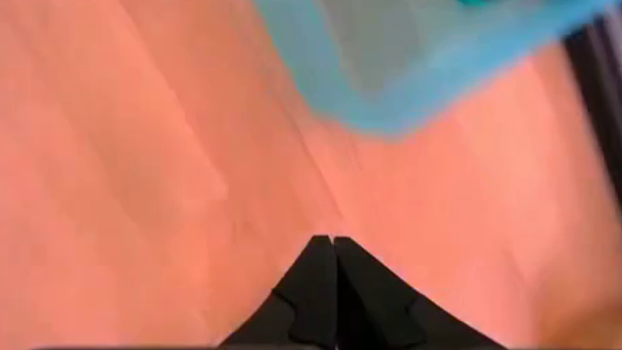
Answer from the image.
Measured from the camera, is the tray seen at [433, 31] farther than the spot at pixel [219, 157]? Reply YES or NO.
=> YES
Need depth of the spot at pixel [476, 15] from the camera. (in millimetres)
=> 279 millimetres
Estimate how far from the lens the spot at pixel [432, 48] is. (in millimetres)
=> 270 millimetres
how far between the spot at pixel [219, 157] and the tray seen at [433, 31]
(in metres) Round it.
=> 0.15 metres
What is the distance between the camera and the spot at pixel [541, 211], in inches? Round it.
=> 12 inches
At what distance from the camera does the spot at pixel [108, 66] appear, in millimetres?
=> 205 millimetres
